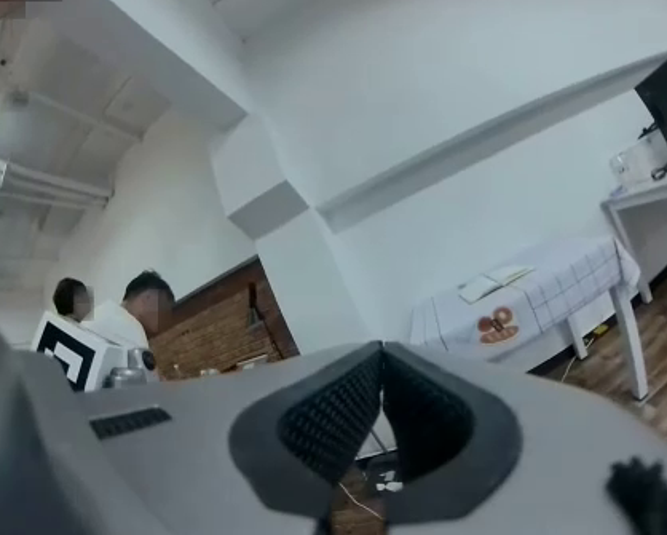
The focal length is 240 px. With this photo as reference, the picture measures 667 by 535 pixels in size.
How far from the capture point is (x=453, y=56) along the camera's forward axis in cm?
93.2

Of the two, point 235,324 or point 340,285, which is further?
point 235,324

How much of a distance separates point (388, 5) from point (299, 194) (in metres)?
1.463

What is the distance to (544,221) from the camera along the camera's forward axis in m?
0.982

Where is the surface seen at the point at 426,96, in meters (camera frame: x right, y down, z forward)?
(0.465, -0.894, 0.998)

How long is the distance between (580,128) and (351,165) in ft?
4.829

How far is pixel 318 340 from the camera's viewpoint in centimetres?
120.7

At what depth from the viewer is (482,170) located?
1069 millimetres

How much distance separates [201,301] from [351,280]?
1.103 meters

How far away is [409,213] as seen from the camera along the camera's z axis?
1212mm

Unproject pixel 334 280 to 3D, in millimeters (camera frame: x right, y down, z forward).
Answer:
(3, 61, 1165)

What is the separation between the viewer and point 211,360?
1.670 meters

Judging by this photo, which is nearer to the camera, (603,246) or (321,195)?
(603,246)

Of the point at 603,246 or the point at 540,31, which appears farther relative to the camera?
the point at 540,31

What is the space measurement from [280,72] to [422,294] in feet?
5.270

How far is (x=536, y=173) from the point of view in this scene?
3.178ft

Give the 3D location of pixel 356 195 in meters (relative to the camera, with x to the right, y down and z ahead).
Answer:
(0.121, -0.396, 1.291)

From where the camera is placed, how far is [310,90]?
1.186m

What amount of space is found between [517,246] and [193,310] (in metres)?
2.110

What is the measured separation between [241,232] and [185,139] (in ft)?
2.917

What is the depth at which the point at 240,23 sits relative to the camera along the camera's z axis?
125.1cm
